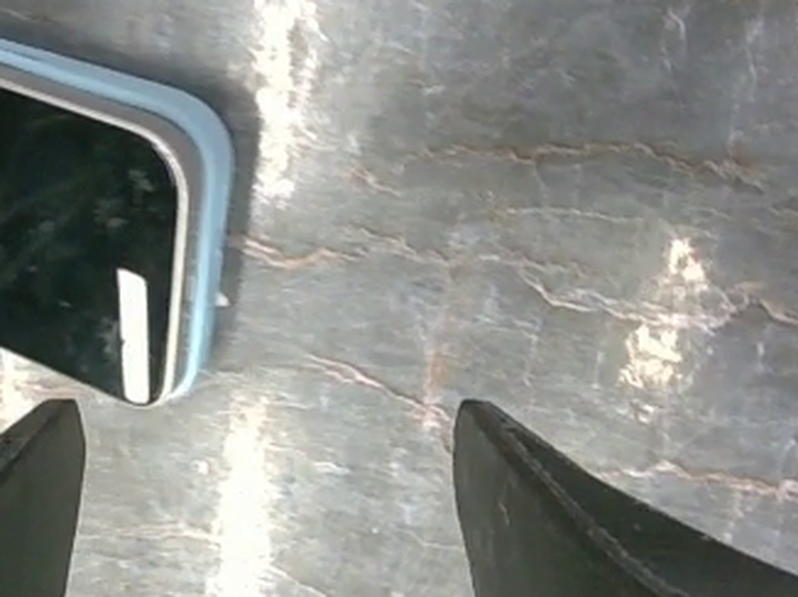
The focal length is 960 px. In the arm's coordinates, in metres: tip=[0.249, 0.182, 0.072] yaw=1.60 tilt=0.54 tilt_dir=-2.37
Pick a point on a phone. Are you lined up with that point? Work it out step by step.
Phone: at (77, 177)
Where the gripper would land: (382, 259)
Offset right in the picture ≈ -0.061 m
Offset up in the picture ≈ 0.017 m
Picture right, in the arm's axes = (cos(yaw), sin(yaw)) = (cos(1.60), sin(1.60)) = (-0.029, 1.000)
Picture up, in the arm's axes = (-sin(yaw), cos(yaw)) = (-1.000, -0.029)
Move = offset right × picture right + offset up × picture up = -0.061 × (-0.029, 1.000) + 0.017 × (-1.000, -0.029) = (-0.015, -0.061) m
Goal = tip + move = (0.249, 0.182) + (-0.015, -0.061) = (0.234, 0.121) m
Length of the move = √((-0.015)² + (-0.061)²) = 0.063 m
Lined up (within 0.02 m)? 0.063 ≥ 0.02, so no
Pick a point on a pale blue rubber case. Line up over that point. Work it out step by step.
Pale blue rubber case: at (148, 96)
Where the gripper would land: (382, 259)
Offset right in the picture ≈ -0.047 m
Offset up in the picture ≈ 0.032 m
Picture right, in the arm's axes = (cos(yaw), sin(yaw)) = (cos(1.60), sin(1.60)) = (-0.029, 1.000)
Picture up, in the arm's axes = (-sin(yaw), cos(yaw)) = (-1.000, -0.029)
Move = offset right × picture right + offset up × picture up = -0.047 × (-0.029, 1.000) + 0.032 × (-1.000, -0.029) = (-0.031, -0.048) m
Goal = tip + move = (0.249, 0.182) + (-0.031, -0.048) = (0.218, 0.134) m
Length of the move = √((-0.031)² + (-0.048)²) = 0.057 m
Lined up before moving (within 0.02 m)? 0.057 ≥ 0.02, so no
